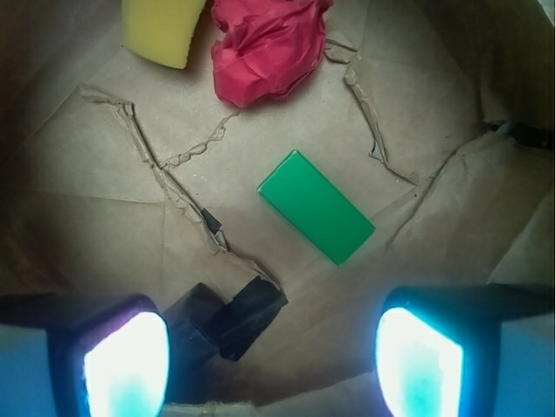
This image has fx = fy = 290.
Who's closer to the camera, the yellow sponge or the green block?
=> The yellow sponge.
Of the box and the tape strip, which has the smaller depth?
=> The box.
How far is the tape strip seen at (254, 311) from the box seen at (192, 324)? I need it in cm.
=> 4.7 cm.
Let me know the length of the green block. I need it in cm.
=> 6.1 cm.
